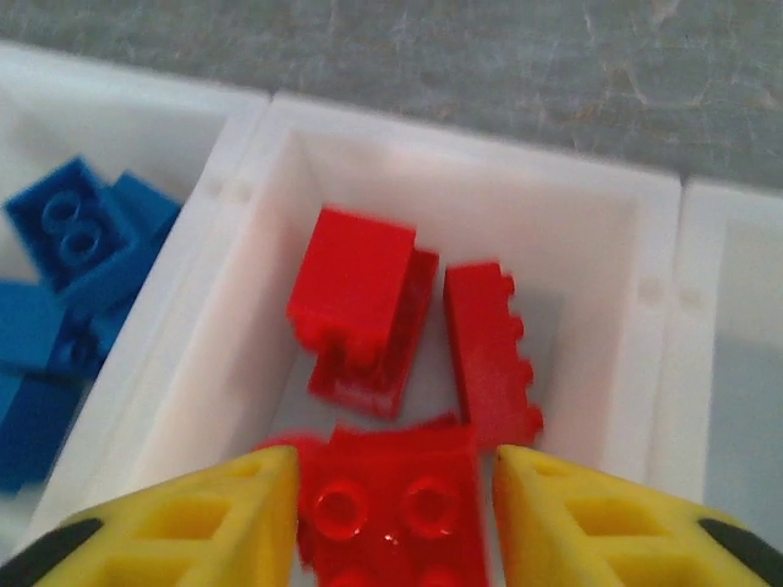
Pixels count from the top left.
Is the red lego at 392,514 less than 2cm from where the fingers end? Yep.
